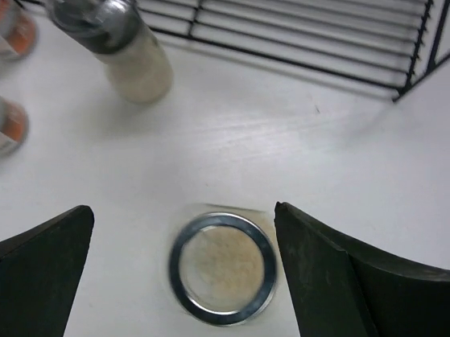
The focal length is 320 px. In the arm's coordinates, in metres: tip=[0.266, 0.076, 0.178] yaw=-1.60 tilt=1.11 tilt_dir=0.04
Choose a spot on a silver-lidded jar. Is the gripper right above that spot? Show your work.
Silver-lidded jar: pixel (92, 6)
Where the gripper would land: (214, 227)
Gap right in the picture ≈ -0.062 m
Gap up in the picture ≈ 0.134 m
Picture right, in the arm's axes = (cos(yaw), sin(yaw)) = (cos(-1.60), sin(-1.60)) = (-0.029, -1.000)
Picture up, in the arm's axes = (-sin(yaw), cos(yaw)) = (1.000, -0.029)
Move = gap right * picture right + gap up * picture up = -0.062 * (-0.029, -1.000) + 0.134 * (1.000, -0.029) = (0.136, 0.058) m
Target = tip + move = (0.266, 0.076) + (0.136, 0.058) = (0.402, 0.134) m
Distance to move = sqrt(0.136^2 + 0.058^2) = 0.148 m
Lined up (within 0.02 m)? 0.148 >= 0.02, so no
